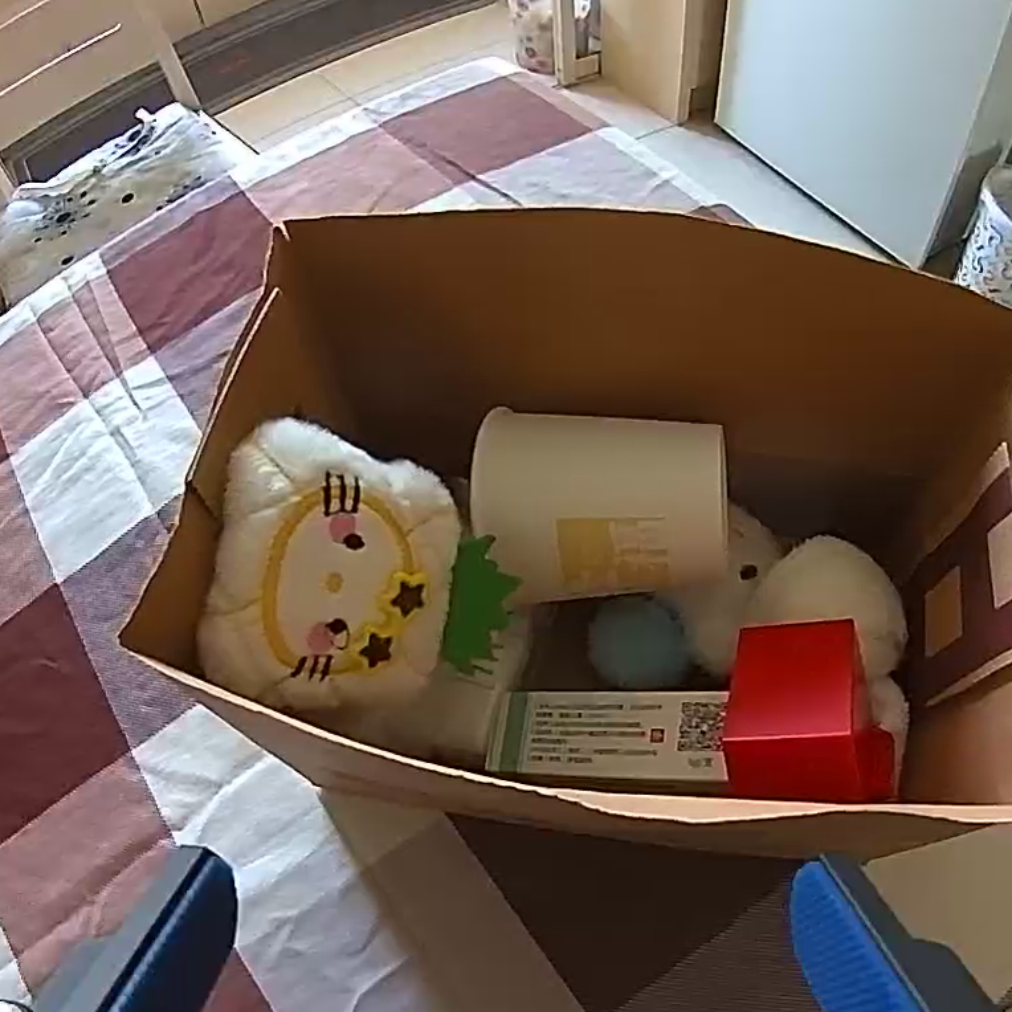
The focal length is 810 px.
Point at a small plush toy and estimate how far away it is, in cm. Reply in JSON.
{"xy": [323, 613], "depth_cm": 19.6}
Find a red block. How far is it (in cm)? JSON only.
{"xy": [802, 739], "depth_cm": 20.8}
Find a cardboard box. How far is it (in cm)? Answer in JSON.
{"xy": [860, 386], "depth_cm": 24.2}
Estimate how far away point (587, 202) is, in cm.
43.6
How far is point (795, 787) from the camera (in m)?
0.218
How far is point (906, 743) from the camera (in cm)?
25.3
